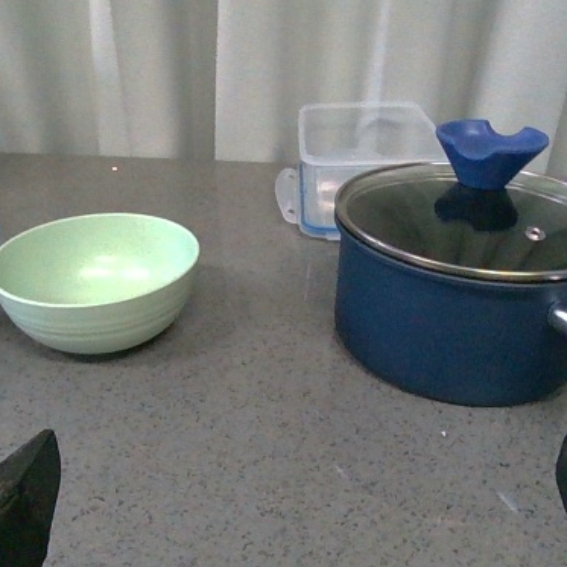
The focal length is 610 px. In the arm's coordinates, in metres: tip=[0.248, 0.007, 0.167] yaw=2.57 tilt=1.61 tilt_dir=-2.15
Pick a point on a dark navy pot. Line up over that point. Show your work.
Dark navy pot: pixel (475, 297)
Spot straight below the gripper: below the image
Error right in the image ≈ 0.104 m
Error up in the image ≈ 0.194 m
Image right, in the arm's axes = (cos(yaw), sin(yaw)) = (cos(2.57), sin(2.57)) = (-0.841, 0.541)
Image up, in the arm's axes = (-sin(yaw), cos(yaw)) = (-0.541, -0.841)
Move = error right * image right + error up * image up = 0.104 * (-0.841, 0.541) + 0.194 * (-0.541, -0.841) = (-0.192, -0.107) m
Target = tip + move = (0.248, 0.007) + (-0.192, -0.107) = (0.056, -0.100) m
Distance to move = sqrt((-0.192)^2 + (-0.107)^2) = 0.220 m
Lined up to begin with (within 0.02 m)? 0.220 >= 0.02, so no
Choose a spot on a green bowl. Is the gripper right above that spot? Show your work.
Green bowl: pixel (96, 281)
Spot straight below the gripper: below the image
Error right in the image ≈ -0.121 m
Error up in the image ≈ 0.324 m
Image right, in the arm's axes = (cos(yaw), sin(yaw)) = (cos(2.57), sin(2.57)) = (-0.841, 0.541)
Image up, in the arm's axes = (-sin(yaw), cos(yaw)) = (-0.541, -0.841)
Move = error right * image right + error up * image up = -0.121 * (-0.841, 0.541) + 0.324 * (-0.541, -0.841) = (-0.074, -0.338) m
Target = tip + move = (0.248, 0.007) + (-0.074, -0.338) = (0.174, -0.331) m
Distance to move = sqrt((-0.074)^2 + (-0.338)^2) = 0.346 m
Lined up (within 0.02 m)? 0.346 >= 0.02, so no
